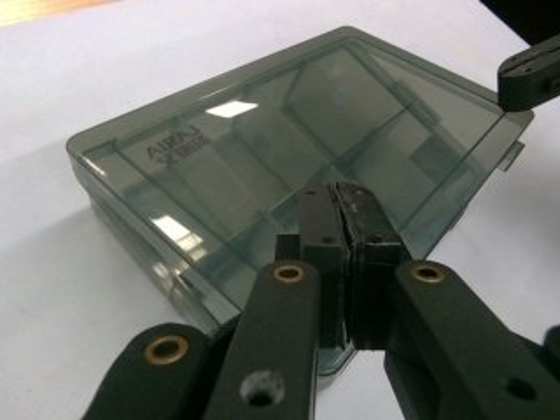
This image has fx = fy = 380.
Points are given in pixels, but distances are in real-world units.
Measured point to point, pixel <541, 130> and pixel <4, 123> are 435 mm apart.
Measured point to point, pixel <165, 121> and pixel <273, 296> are 139 mm apart.
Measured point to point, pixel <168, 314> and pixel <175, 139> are 83 mm apart.
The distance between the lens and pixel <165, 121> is 183 mm.
